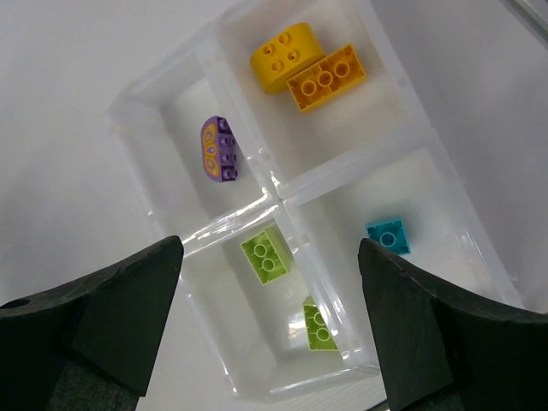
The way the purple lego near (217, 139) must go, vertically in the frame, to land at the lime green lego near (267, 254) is down.
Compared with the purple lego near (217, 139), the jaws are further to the right in the image.
